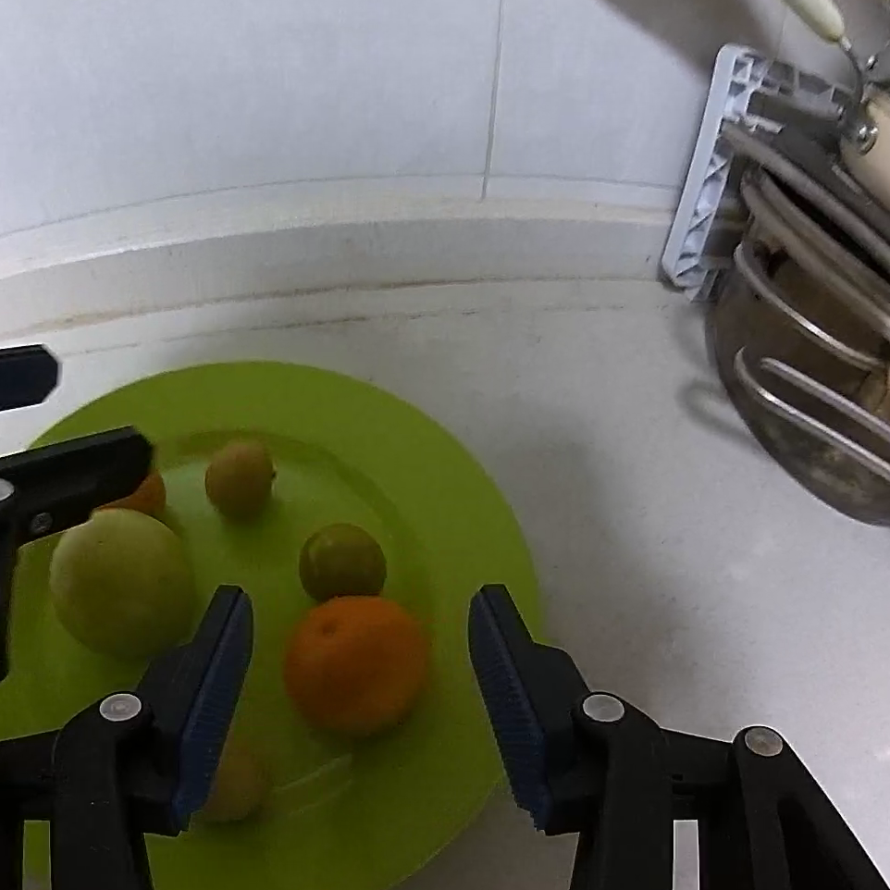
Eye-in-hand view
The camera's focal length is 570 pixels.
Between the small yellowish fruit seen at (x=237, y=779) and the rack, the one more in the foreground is the small yellowish fruit.
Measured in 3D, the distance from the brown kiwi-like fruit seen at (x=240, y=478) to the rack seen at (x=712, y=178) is 29.0 centimeters.
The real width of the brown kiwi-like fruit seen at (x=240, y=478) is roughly 2.6 centimeters.
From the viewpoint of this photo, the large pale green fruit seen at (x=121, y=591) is 15.6 centimeters away.
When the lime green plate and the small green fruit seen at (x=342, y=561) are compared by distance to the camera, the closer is the small green fruit.
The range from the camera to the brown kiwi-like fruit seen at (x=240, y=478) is 20.0 centimeters.
